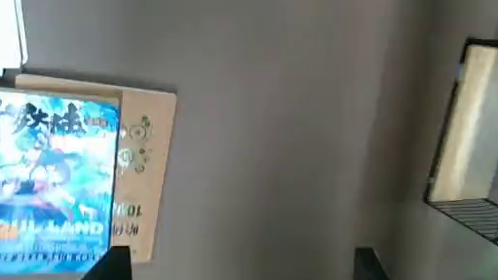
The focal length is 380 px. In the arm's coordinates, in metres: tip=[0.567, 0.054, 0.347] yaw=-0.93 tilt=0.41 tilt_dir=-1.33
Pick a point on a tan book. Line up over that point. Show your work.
Tan book: pixel (141, 174)
Where the gripper would land: (158, 101)
Error right in the image ≈ -0.028 m
Error up in the image ≈ -0.091 m
Image right, in the arm's axes = (cos(yaw), sin(yaw)) = (cos(-0.93), sin(-0.93)) = (0.598, -0.802)
Image up, in the arm's axes = (-sin(yaw), cos(yaw)) = (0.802, 0.598)
Move = error right * image right + error up * image up = -0.028 * (0.598, -0.802) + (-0.091) * (0.802, 0.598) = (-0.090, -0.032) m
Target = tip + move = (0.567, 0.054) + (-0.090, -0.032) = (0.477, 0.022) m
Distance to move = sqrt((-0.090)^2 + (-0.032)^2) = 0.096 m
Lined up already (within 0.02 m)? 0.096 >= 0.02, so no
